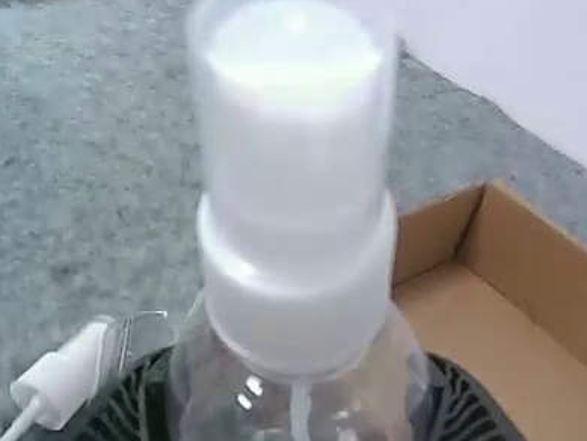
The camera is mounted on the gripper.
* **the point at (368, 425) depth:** 107 mm
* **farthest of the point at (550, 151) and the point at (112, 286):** The point at (550, 151)
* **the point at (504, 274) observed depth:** 343 mm
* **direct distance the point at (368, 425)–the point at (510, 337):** 239 mm
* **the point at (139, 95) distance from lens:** 417 mm
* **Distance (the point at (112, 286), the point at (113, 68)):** 189 mm
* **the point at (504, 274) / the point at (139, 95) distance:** 237 mm
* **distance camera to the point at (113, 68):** 433 mm
